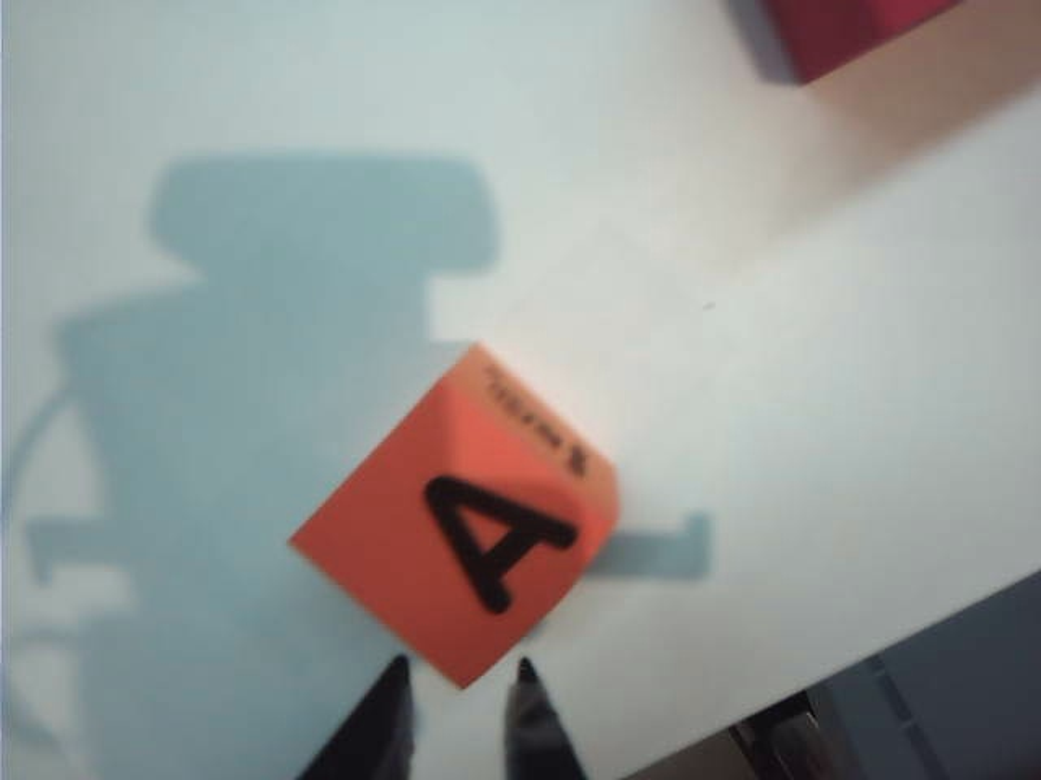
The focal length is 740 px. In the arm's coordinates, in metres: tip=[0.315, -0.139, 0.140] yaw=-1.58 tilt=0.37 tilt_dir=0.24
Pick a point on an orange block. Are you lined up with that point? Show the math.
Orange block: pixel (475, 515)
Where the gripper would land: (518, 530)
Error right in the image ≈ -0.009 m
Error up in the image ≈ 0.003 m
Image right, in the arm's axes = (cos(yaw), sin(yaw)) = (cos(-1.58), sin(-1.58)) = (-0.009, -1.000)
Image up, in the arm's axes = (-sin(yaw), cos(yaw)) = (1.000, -0.009)
Move = error right × image right + error up × image up = -0.009 × (-0.009, -1.000) + 0.003 × (1.000, -0.009) = (0.003, 0.009) m
Target = tip + move = (0.315, -0.139) + (0.003, 0.009) = (0.318, -0.130) m
Length of the move = √(0.003² + 0.009²) = 0.009 m
Lined up (within 0.02 m)? 0.009 < 0.02, so yes
